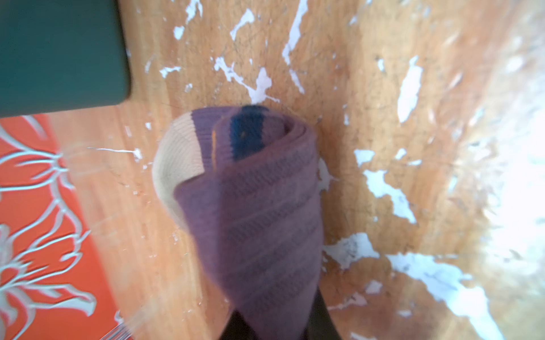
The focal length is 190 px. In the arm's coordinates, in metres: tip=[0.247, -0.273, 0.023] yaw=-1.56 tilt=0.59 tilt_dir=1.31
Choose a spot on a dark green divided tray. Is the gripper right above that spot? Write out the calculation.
Dark green divided tray: pixel (63, 57)
Spot straight below the gripper: (290, 254)
Gap right in the image: about -0.136 m
Gap up in the image: about 0.099 m
Image right, in the arm's axes = (cos(yaw), sin(yaw)) = (cos(-1.56), sin(-1.56)) = (0.011, -1.000)
Image up, in the arm's axes = (-sin(yaw), cos(yaw)) = (1.000, 0.011)
Move = gap right * image right + gap up * image up = -0.136 * (0.011, -1.000) + 0.099 * (1.000, 0.011) = (0.098, 0.137) m
Target = tip + move = (0.247, -0.273) + (0.098, 0.137) = (0.345, -0.136) m
Distance to move = sqrt(0.098^2 + 0.137^2) = 0.168 m
Lined up (within 0.02 m)? 0.168 >= 0.02, so no
